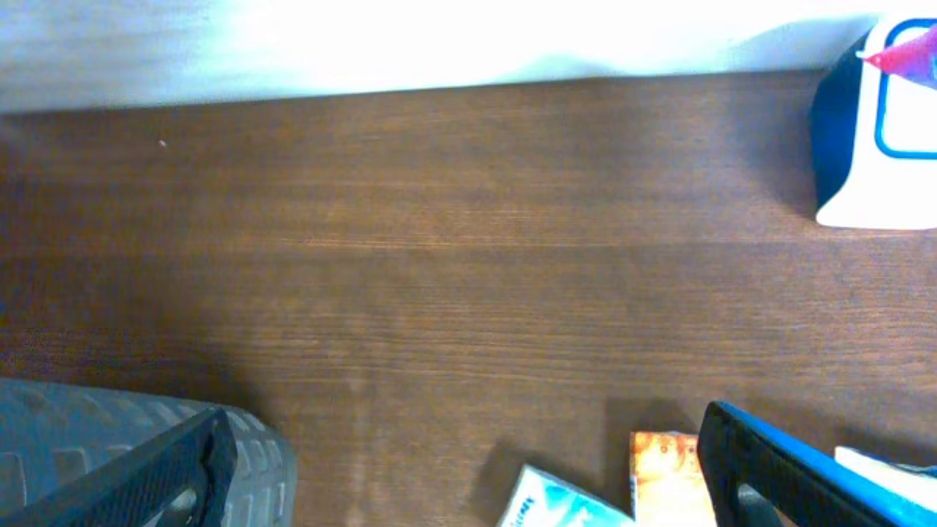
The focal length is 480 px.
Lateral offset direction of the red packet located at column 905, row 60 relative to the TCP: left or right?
Right.
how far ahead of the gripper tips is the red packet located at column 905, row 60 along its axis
249 millimetres.
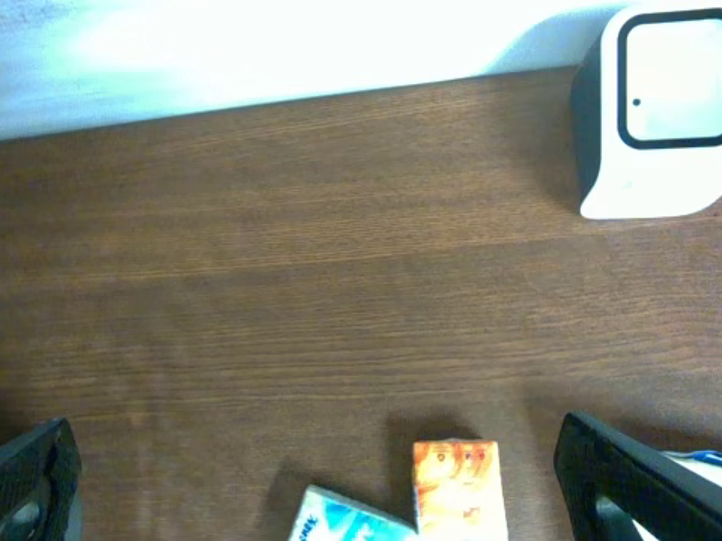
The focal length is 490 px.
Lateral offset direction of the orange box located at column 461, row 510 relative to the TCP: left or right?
Right.
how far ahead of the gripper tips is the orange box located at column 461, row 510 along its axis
133 millimetres.
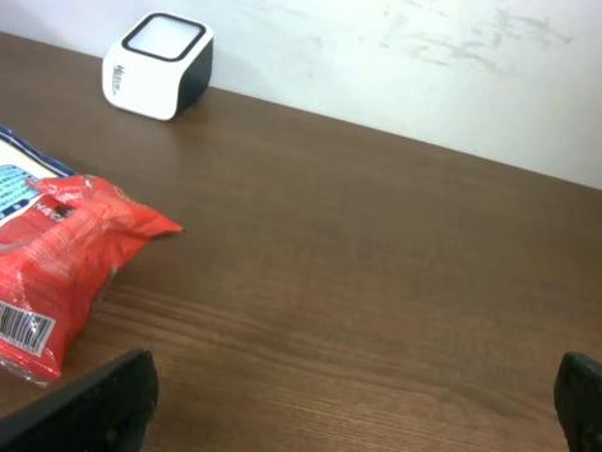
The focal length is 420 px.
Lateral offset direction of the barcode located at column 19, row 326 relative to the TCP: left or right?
Left.
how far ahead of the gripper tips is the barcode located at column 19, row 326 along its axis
102 millimetres.
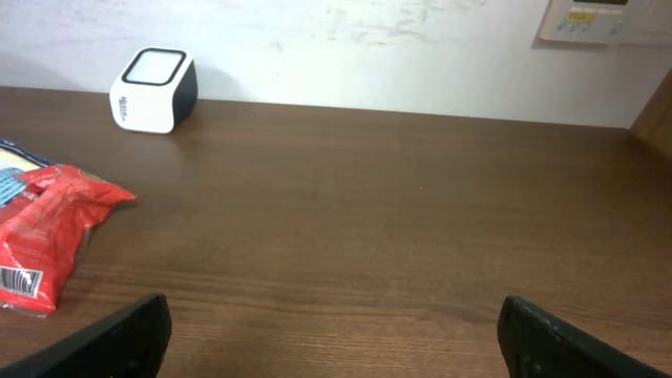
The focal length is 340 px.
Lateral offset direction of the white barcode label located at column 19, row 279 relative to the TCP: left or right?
Left.
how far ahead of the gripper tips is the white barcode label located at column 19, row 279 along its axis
125 millimetres.
